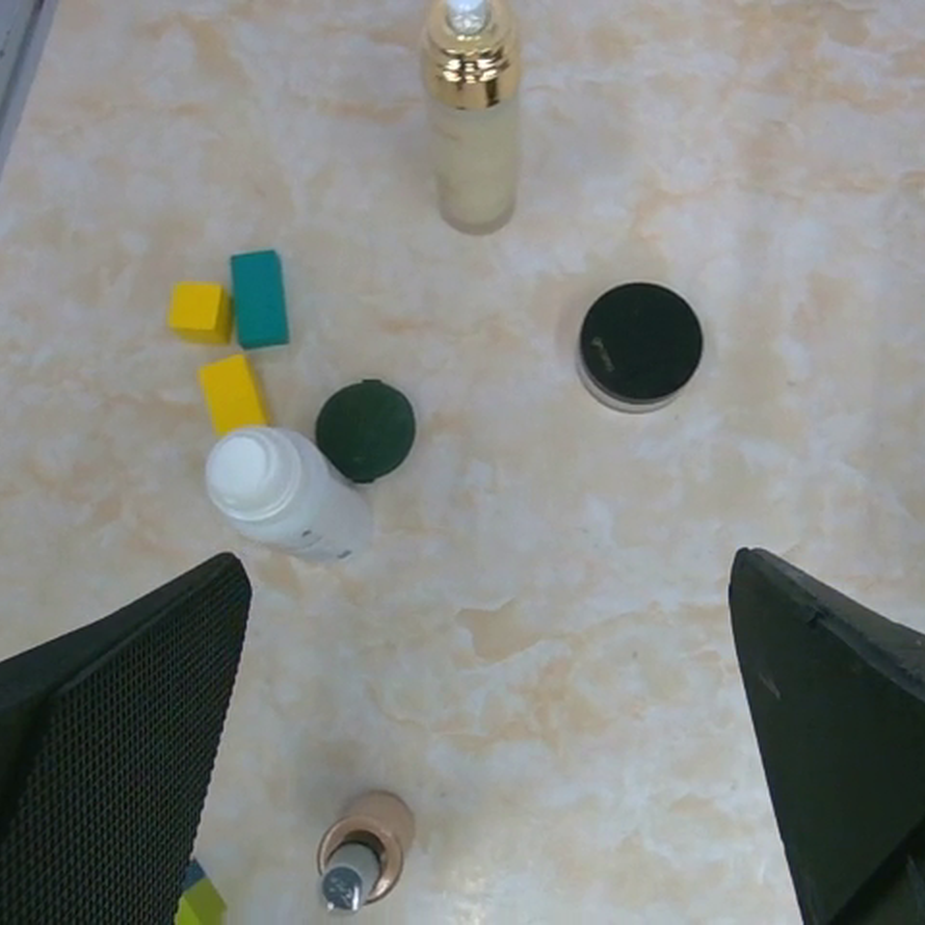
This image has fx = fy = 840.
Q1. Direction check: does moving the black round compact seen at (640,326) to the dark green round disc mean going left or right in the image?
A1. left

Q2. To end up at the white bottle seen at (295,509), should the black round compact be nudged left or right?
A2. left

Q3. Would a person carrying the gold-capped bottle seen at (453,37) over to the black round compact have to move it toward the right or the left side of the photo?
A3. right

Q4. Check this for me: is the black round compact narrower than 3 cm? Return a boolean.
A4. false

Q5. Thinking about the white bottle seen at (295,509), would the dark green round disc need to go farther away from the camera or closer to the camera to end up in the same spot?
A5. closer

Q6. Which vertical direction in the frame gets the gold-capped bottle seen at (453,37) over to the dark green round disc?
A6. down

